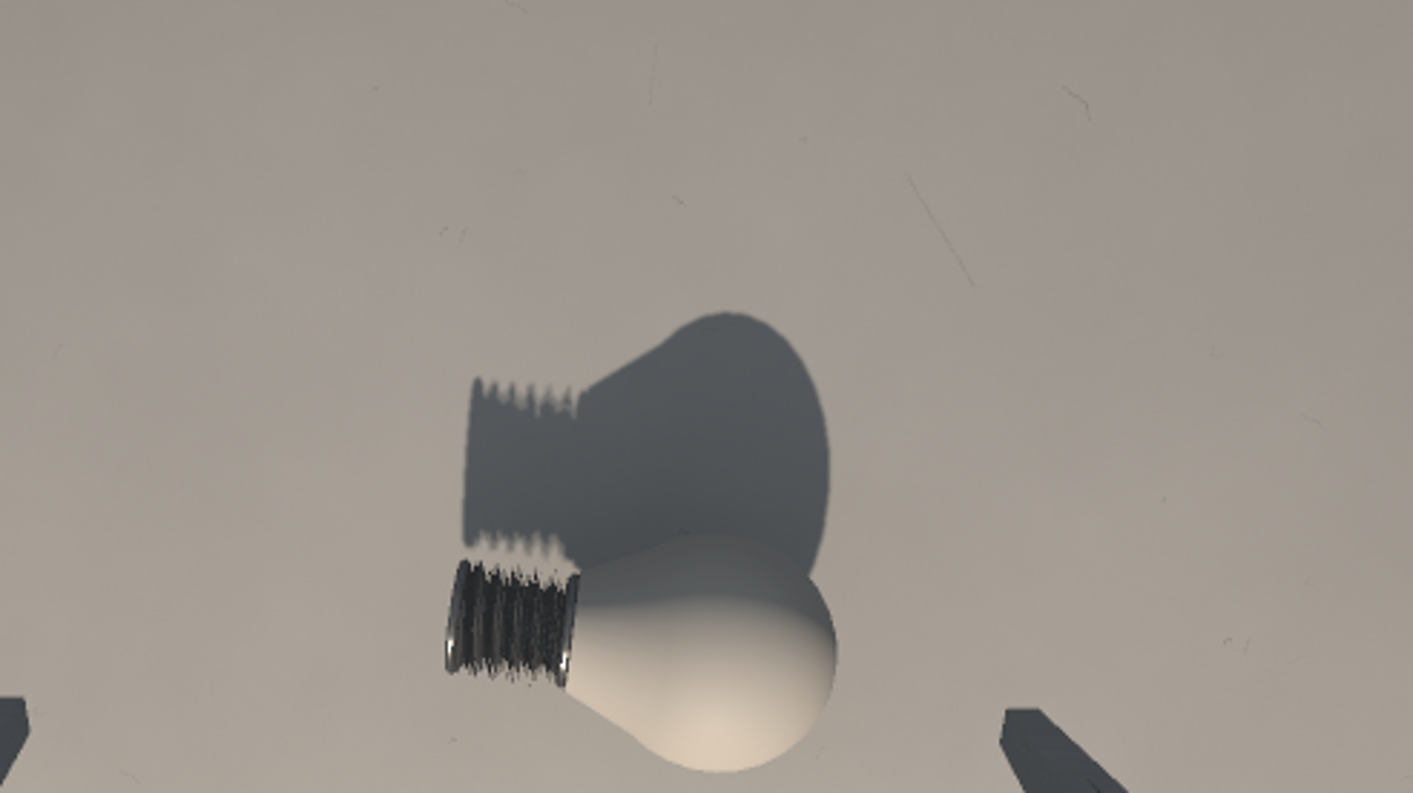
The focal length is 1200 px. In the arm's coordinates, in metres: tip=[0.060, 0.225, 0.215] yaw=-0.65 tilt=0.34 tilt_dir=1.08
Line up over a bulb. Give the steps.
Bulb: pixel (667, 645)
Going straight down, the gripper lands at: (555, 536)
Error right in the picture ≈ 0.024 m
Error up in the picture ≈ -0.015 m
Picture right, in the arm's axes = (cos(yaw), sin(yaw)) = (cos(-0.65), sin(-0.65)) = (0.796, -0.605)
Picture up, in the arm's axes = (-sin(yaw), cos(yaw)) = (0.605, 0.796)
Move = error right × picture right + error up × picture up = 0.024 × (0.796, -0.605) + (-0.015) × (0.605, 0.796) = (0.010, -0.026) m
Goal = tip + move = (0.060, 0.225) + (0.010, -0.026) = (0.070, 0.199) m
Length of the move = √(0.010² + (-0.026)²) = 0.028 m
Lined up already (within 0.02 m)? 0.028 ≥ 0.02, so no
